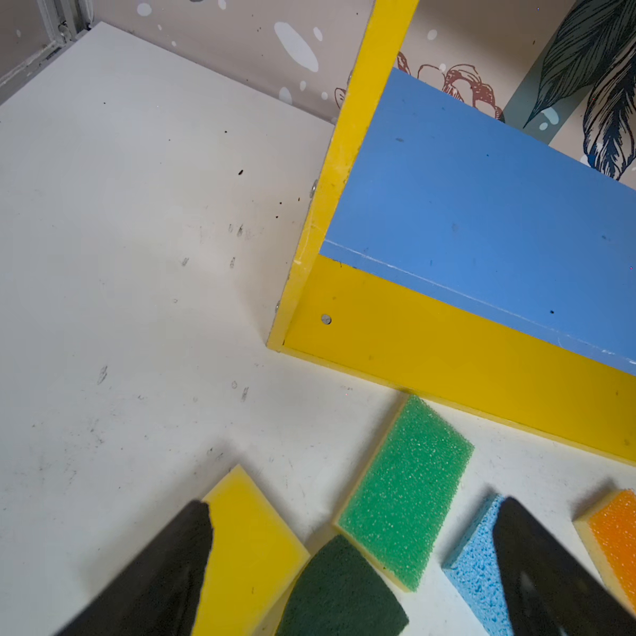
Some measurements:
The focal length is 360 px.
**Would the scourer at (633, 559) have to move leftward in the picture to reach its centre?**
yes

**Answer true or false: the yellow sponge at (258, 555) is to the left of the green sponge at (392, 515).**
true

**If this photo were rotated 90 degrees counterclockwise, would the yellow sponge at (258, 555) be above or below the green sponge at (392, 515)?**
below

